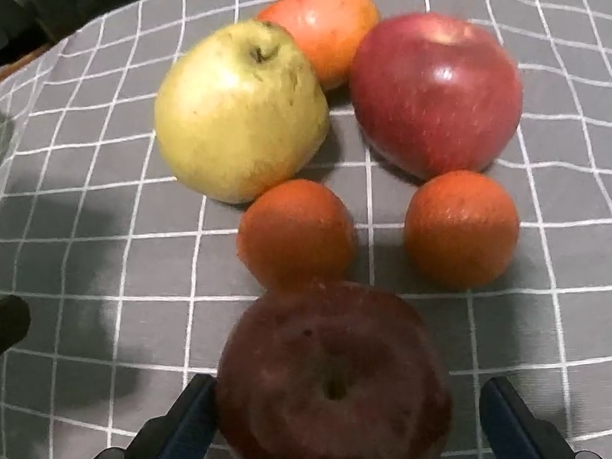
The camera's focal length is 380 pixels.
Of the dark red apple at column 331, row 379 and the orange fruit at column 462, row 220, the more compact one in real life is the orange fruit.
Moving the big orange-red round fruit at column 297, row 237 over to the orange fruit at column 462, row 220 requires a horizontal shift in the frame to the right.
The orange fruit at column 462, row 220 is placed, relative to the dark red apple, to the right in this shot.
The way the orange fruit at column 462, row 220 must go, vertically in the frame, to land at the dark red apple is down.
Vertical direction in the photo, the dark red apple to the big orange-red round fruit at column 297, row 237: up.
